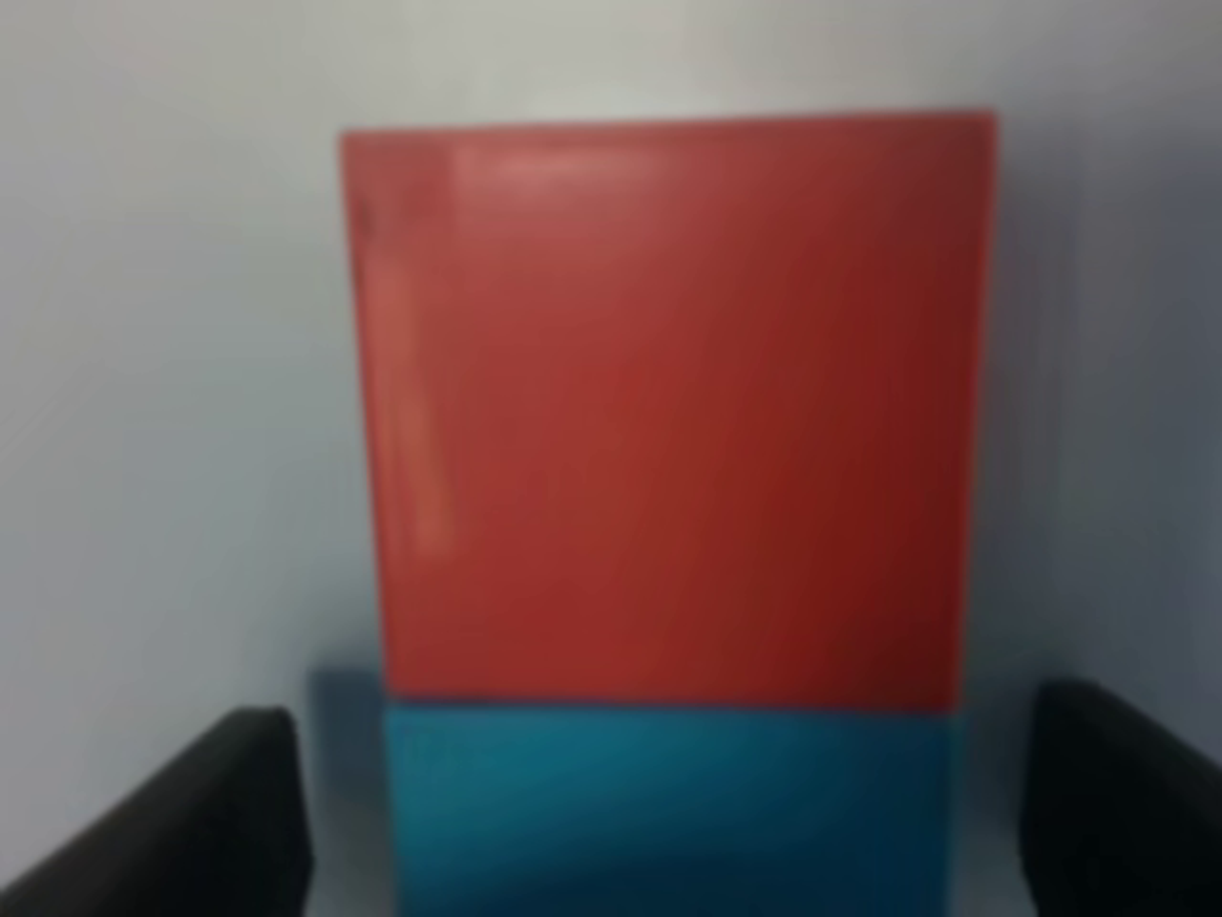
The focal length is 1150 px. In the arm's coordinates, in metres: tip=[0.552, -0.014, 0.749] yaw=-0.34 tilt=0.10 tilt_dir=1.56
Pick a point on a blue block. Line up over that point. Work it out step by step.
Blue block: at (669, 814)
Where the gripper would land: (651, 761)
Gap right in the image ~ 0.001 m
Gap up in the image ~ 0.009 m (measured parallel to the ground, though from here the point appears below the landing spot)
Image right, in the arm's axes = (cos(yaw), sin(yaw)) = (cos(-0.34), sin(-0.34)) = (0.943, -0.333)
Image up, in the arm's axes = (-sin(yaw), cos(yaw)) = (0.333, 0.943)
Move = gap right * image right + gap up * image up = 0.001 * (0.943, -0.333) + 0.009 * (0.333, 0.943) = (0.004, 0.008) m
New position = tip + move = (0.552, -0.014) + (0.004, 0.008) = (0.556, -0.006) m
Length of the move = sqrt(0.004**2 + 0.008**2) = 0.009 m
Lined up before moving (within 0.02 m)? 0.009 < 0.02, so yes
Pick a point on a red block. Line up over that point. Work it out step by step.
Red block: at (669, 400)
Where the gripper would land: (651, 761)
Gap right in the image ~ 0.000 m
Gap up in the image ~ 0.044 m
Image right, in the arm's axes = (cos(yaw), sin(yaw)) = (cos(-0.34), sin(-0.34)) = (0.943, -0.333)
Image up, in the arm's axes = (-sin(yaw), cos(yaw)) = (0.333, 0.943)
Move = gap right * image right + gap up * image up = 0.000 * (0.943, -0.333) + 0.044 * (0.333, 0.943) = (0.015, 0.041) m
New position = tip + move = (0.552, -0.014) + (0.015, 0.041) = (0.567, 0.027) m
Length of the move = sqrt(0.015**2 + 0.041**2) = 0.044 m
Lined up before moving (within 0.02 m)? 0.044 >= 0.02, so no
